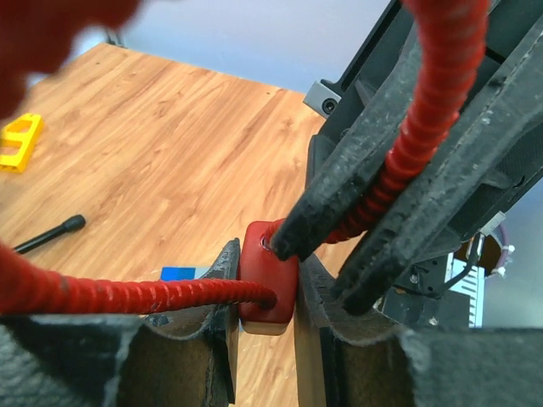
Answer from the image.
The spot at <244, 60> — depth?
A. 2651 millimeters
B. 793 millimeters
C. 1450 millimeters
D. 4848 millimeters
B
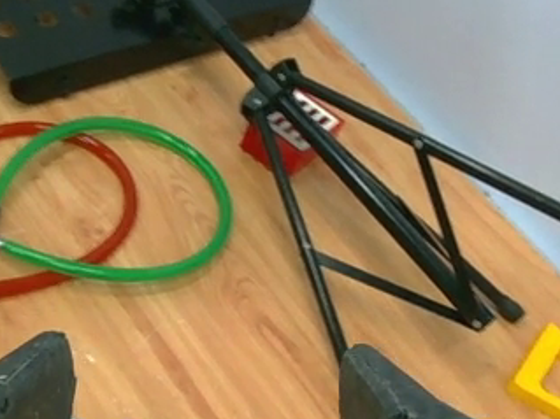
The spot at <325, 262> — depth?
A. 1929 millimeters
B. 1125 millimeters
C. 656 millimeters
C
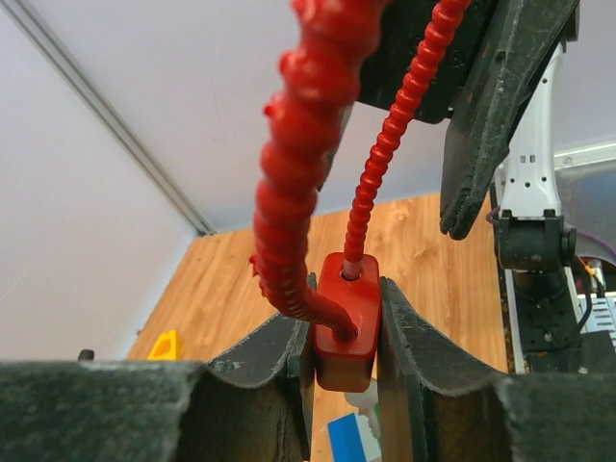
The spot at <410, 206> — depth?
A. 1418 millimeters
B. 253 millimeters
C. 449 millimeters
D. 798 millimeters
D
